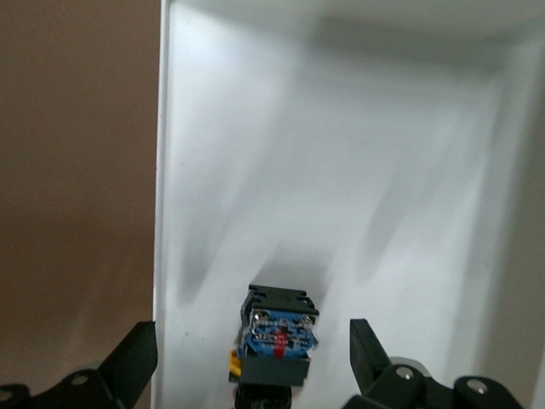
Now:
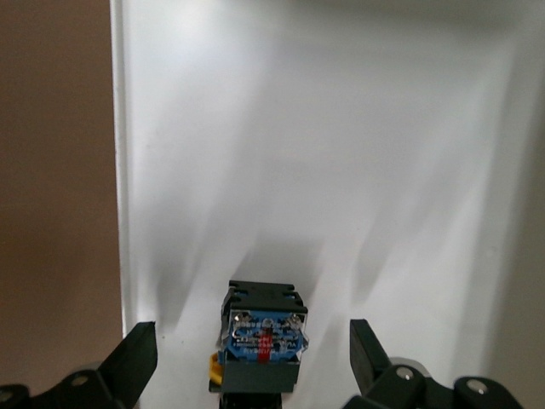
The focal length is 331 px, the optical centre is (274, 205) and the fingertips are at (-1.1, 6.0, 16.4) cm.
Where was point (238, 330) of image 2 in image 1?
[257, 328]
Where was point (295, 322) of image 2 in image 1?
[307, 323]
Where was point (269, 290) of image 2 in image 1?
[285, 295]
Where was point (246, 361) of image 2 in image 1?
[263, 356]
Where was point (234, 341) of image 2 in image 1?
[254, 337]
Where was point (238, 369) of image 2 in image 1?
[255, 362]
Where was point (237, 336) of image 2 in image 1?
[256, 333]
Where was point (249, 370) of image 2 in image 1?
[266, 363]
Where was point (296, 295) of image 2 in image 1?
[308, 299]
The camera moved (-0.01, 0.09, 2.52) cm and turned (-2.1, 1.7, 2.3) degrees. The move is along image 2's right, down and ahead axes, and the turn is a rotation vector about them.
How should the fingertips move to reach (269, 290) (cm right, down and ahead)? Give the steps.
Same point in image 1: (285, 295)
Lens distortion: small
Without the rotation = (285, 295) rotated by (2.1, -1.7, -2.3) degrees = (278, 282)
Disparity in x = 278 - 269 = 9 px, too small to triangulate
Estimated depth ≈ 17.2 cm
Right of the camera = (x - centre x) × depth / focal length = (269 - 274) × 17.2 / 331 = -0.3 cm
Down from the camera = (y - centre y) × depth / focal length = (290 - 205) × 17.2 / 331 = 4.4 cm
Offset = (right, down, depth) - fingertips = (-0.3, 4.4, 17.2) - (-1.1, 6.0, 16.4) = (0.8, -1.6, 0.8) cm
If I closed now, would that point be between the fingertips? maybe
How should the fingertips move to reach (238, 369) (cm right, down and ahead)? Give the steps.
Same point in image 1: (255, 362)
Lens distortion: small
Without the rotation = (255, 362) rotated by (2.1, -1.7, -2.3) degrees = (252, 348)
Disparity in y = 348 - 369 = -21 px
Pixels from centre = 348 - 205 = 143 px
Depth = (focal length × move down - pixels from centre × move ahead) / disparity = (331 × 0.09 - 143 × 2.52) / (-21) = (29.79 - 360.36) / (-21) = -330.57 / (-21) = 15.7 cm
Right of the camera = (x - centre x) × depth / focal length = (238 - 274) × 15.7 / 331 = -1.7 cm
Down from the camera = (y - centre y) × depth / focal length = (369 - 205) × 15.7 / 331 = 7.8 cm
Offset = (right, down, depth) - fingertips = (-1.7, 7.8, 15.7) - (-1.1, 6.0, 16.4) = (-0.6, 1.8, -0.7) cm
If I closed now, would that point be between the fingertips? maybe
